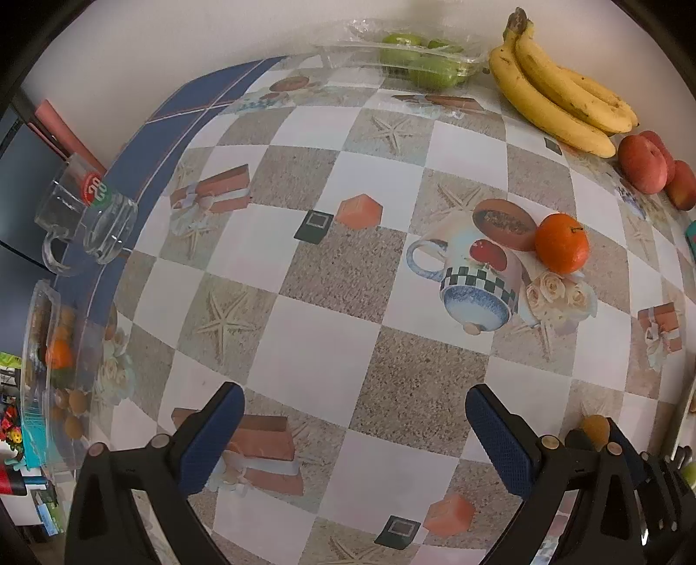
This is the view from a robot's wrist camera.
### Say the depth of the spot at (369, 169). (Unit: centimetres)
Close to 18.1 centimetres.

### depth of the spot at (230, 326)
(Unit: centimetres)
It's roughly 16.2 centimetres from the lens.

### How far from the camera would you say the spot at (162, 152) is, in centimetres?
It's roughly 24.3 centimetres from the lens.

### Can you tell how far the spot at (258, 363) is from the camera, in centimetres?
Maybe 15.3 centimetres.

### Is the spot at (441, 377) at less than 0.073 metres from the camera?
no

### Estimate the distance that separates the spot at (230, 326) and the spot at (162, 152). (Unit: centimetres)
About 28.8 centimetres.

